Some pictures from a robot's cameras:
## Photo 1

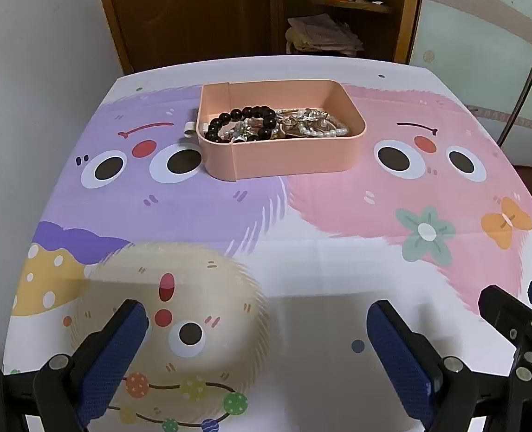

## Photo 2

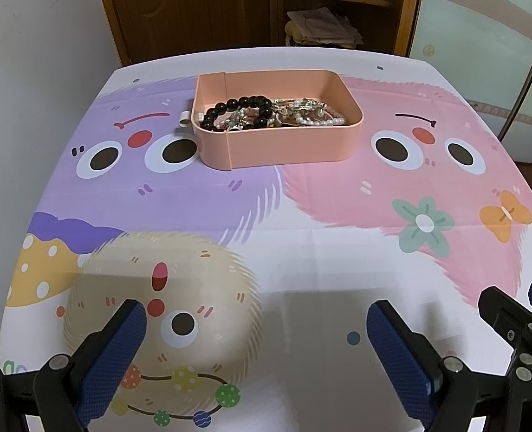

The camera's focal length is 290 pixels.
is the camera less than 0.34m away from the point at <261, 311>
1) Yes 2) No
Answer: 1
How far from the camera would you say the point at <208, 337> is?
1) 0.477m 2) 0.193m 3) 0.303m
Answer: 2
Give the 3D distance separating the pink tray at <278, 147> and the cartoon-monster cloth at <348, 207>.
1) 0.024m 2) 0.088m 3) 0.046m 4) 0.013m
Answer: 2
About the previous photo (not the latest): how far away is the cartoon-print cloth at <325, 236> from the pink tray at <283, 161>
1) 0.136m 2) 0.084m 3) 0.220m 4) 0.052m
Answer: 2
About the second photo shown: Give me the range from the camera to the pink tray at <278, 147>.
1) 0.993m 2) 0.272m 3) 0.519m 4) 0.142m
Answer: 2
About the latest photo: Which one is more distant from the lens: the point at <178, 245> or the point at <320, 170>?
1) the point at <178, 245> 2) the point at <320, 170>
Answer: 2
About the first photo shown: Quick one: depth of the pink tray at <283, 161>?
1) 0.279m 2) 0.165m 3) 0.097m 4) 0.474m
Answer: 1
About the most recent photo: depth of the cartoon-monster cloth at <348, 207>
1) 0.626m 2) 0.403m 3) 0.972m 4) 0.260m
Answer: 4
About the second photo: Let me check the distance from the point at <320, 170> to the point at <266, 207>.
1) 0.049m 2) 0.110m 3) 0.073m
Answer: 3
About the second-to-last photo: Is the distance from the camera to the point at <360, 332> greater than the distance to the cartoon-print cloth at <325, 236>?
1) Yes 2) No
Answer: 2
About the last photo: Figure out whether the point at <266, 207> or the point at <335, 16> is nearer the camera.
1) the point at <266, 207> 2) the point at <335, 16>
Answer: 1
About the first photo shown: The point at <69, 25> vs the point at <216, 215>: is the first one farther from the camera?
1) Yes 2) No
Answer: 1
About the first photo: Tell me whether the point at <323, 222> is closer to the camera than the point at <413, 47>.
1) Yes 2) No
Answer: 1
